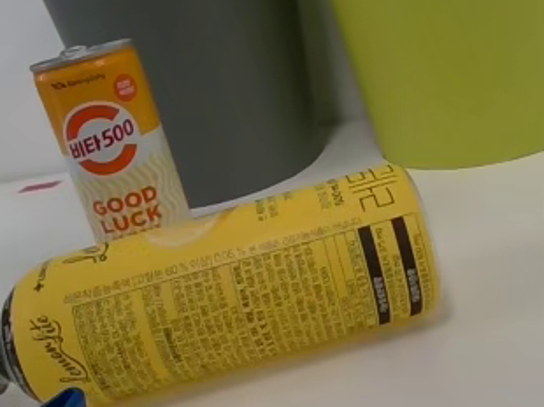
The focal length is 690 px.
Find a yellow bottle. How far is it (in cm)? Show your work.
Pixel: (223, 306)
Opposite edges: (153, 230), (198, 385)
Apparent span = sqrt((198 - 153)^2 + (385 - 230)^2) = 161 px
True span: about 6.5 cm
Depth = focal length * true span / apparent span = 690 * 6.5 / 161 = 27.9 cm
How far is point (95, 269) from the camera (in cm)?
26.2
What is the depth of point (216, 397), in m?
0.274
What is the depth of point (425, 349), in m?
0.270
